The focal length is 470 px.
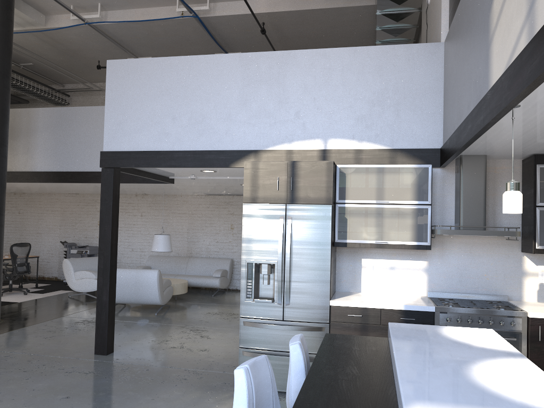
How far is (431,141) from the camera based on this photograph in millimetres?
4831

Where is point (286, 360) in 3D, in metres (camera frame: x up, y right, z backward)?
(-1.37, 0.13, -4.31)

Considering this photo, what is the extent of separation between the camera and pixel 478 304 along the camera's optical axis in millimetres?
4284

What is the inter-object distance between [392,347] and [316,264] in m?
2.00

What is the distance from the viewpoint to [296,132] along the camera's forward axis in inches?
202

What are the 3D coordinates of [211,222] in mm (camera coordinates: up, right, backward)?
(-269, -1483, -11487)

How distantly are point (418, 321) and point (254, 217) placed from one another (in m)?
1.75

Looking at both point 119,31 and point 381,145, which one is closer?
point 381,145

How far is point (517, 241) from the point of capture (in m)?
4.64

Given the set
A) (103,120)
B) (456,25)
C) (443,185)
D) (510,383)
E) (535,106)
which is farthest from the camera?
(103,120)

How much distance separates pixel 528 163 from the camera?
175 inches

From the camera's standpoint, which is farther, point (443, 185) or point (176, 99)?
point (176, 99)

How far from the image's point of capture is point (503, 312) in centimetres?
403

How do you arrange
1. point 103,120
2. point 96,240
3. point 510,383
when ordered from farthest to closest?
point 96,240, point 103,120, point 510,383

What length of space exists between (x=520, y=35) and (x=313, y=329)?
9.57 ft

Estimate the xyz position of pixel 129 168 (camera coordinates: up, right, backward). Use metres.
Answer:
(0.56, -1.87, -6.17)

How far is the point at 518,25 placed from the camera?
7.64 feet

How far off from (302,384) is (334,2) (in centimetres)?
691

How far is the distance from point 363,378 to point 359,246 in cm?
254

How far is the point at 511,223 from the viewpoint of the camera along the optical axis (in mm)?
4657

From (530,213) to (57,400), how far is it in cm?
456

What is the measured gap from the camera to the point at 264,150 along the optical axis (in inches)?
204

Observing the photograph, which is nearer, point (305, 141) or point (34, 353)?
point (305, 141)
